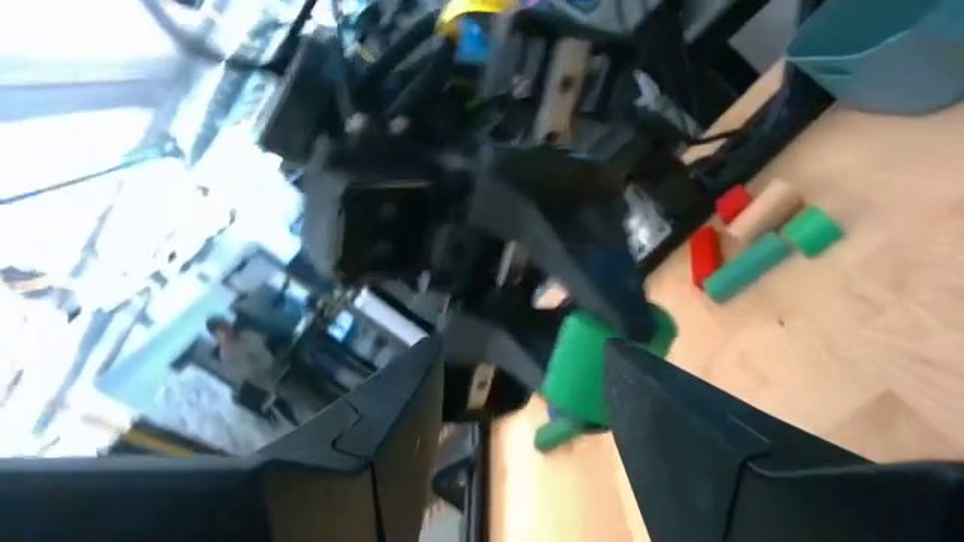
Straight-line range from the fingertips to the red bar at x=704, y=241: 16.8 in.
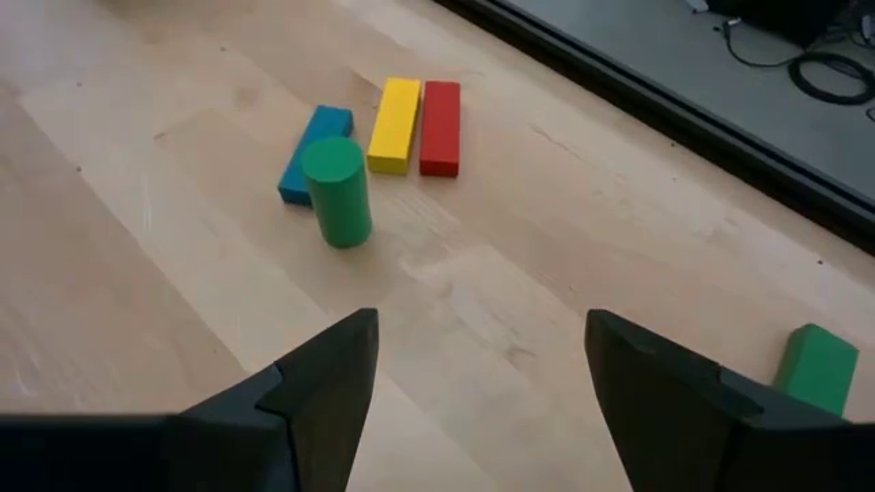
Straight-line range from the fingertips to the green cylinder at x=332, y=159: 5.4 in.
